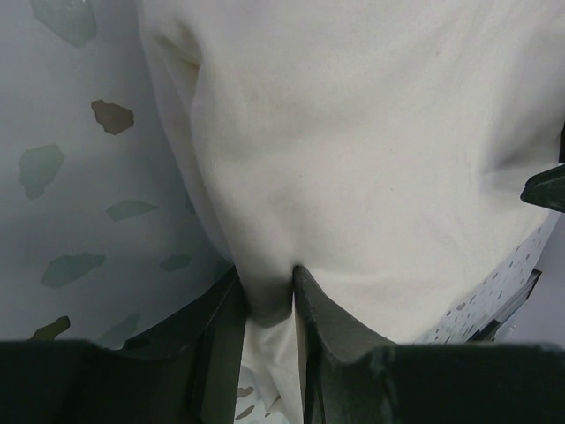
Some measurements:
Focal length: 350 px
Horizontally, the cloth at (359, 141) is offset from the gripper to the right.
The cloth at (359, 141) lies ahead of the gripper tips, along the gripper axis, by 5 centimetres.
